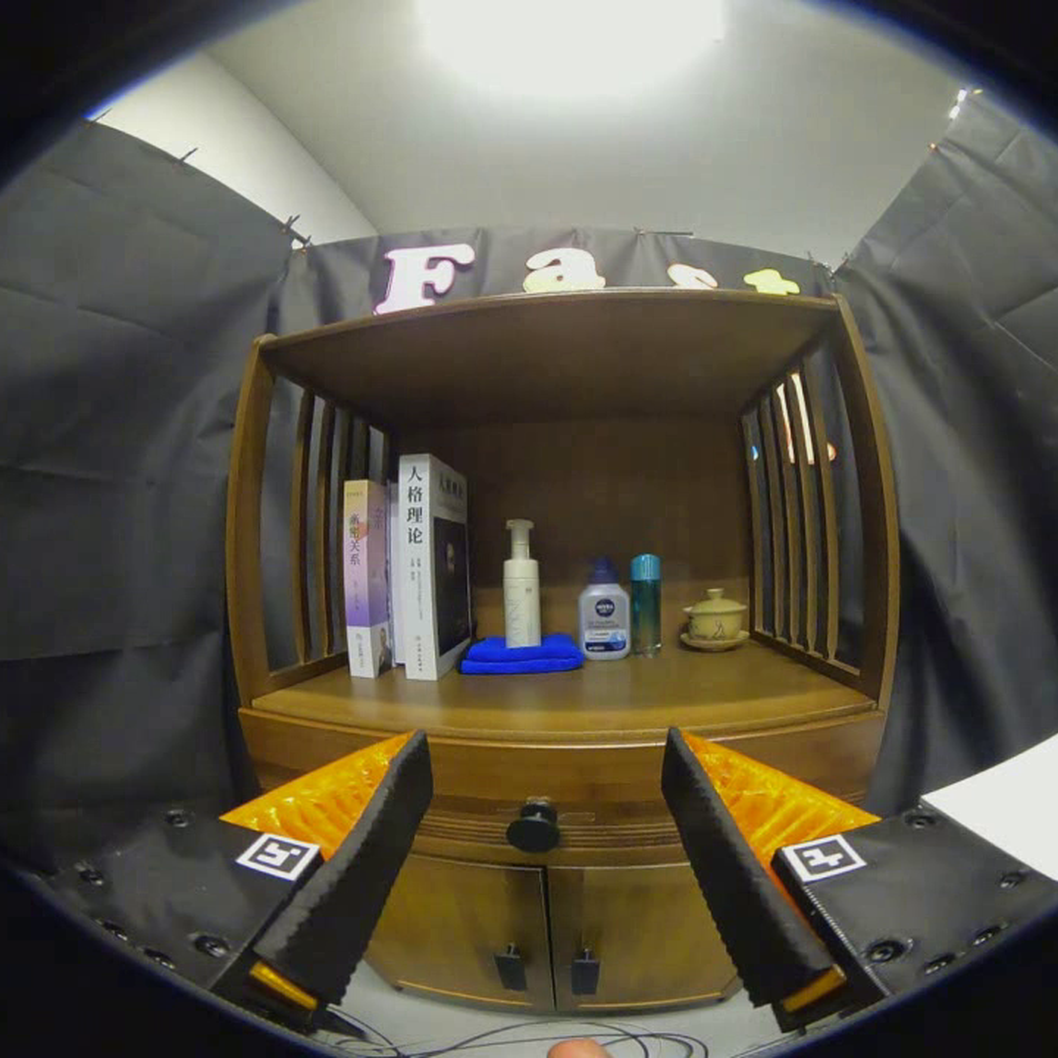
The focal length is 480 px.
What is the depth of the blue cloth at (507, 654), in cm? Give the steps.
True size ≈ 12.8 cm
Endpoints: (464, 656), (580, 653)
Size in pixels = √((580 - 464)² + (656 - 653)²) = 116 px
Distance from the camera = focal length · true size / size in pixels = 480 · 12.8 / 116 = 53.0 cm
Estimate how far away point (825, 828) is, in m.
0.077
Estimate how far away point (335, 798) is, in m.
0.095
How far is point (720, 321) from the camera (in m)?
0.385
